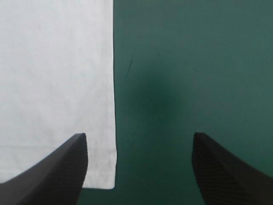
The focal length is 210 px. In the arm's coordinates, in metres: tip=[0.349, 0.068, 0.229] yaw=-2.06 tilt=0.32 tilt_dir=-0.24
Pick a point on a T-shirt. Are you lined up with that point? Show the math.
T-shirt: at (55, 85)
Going straight down, the gripper lands at: (146, 111)
Offset right in the image ≈ -0.118 m
Offset up in the image ≈ 0.031 m
Image right, in the arm's axes = (cos(yaw), sin(yaw)) = (cos(-2.06), sin(-2.06)) = (-0.470, -0.883)
Image up, in the arm's axes = (-sin(yaw), cos(yaw)) = (0.883, -0.470)
Move = offset right × image right + offset up × image up = -0.118 × (-0.470, -0.883) + 0.031 × (0.883, -0.470) = (0.083, 0.090) m
Goal = tip + move = (0.349, 0.068) + (0.083, 0.090) = (0.432, 0.158) m
Distance to move = √(0.083² + 0.090²) = 0.122 m
Lined up (within 0.02 m)? 0.122 ≥ 0.02, so no
